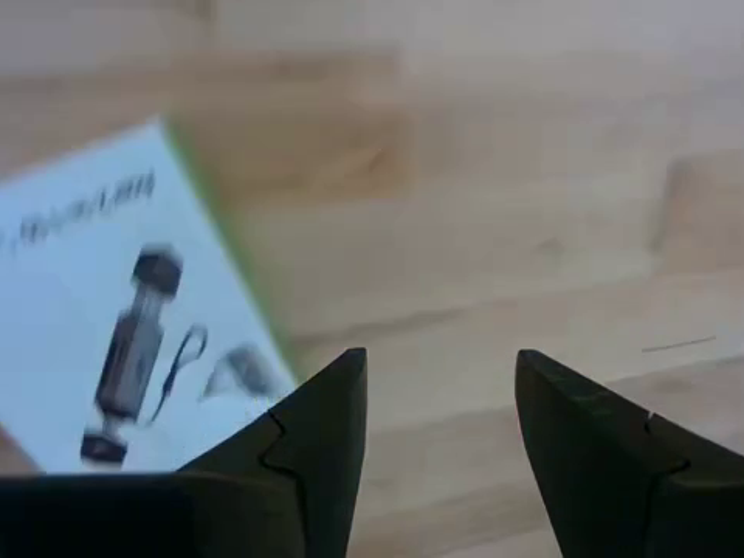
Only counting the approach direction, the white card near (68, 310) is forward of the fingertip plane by 4 centimetres.
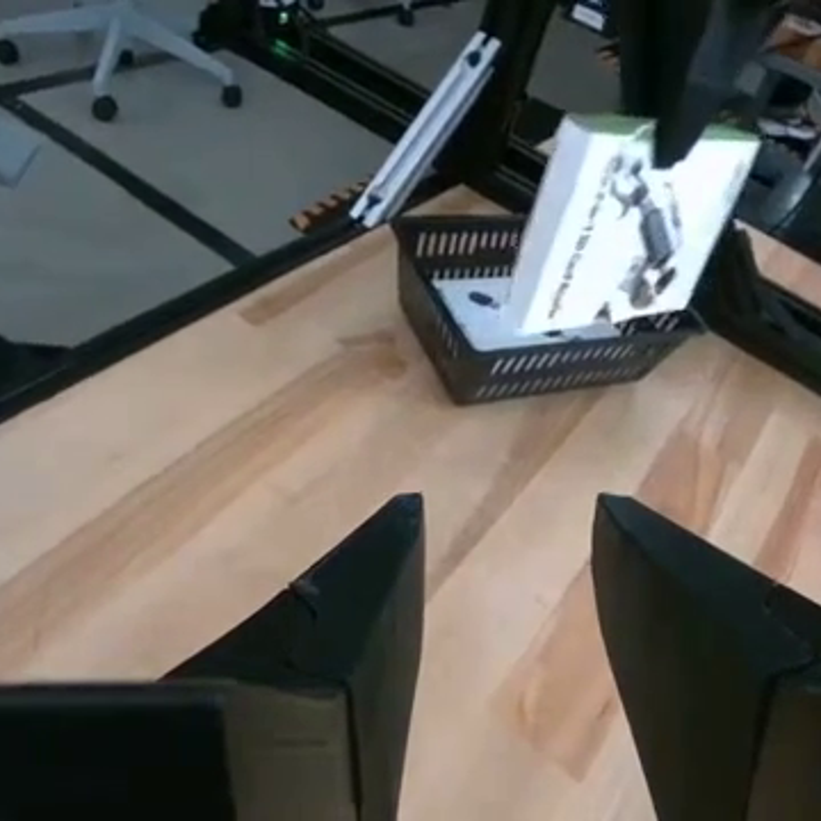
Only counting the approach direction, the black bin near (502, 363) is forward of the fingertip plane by 26 centimetres.
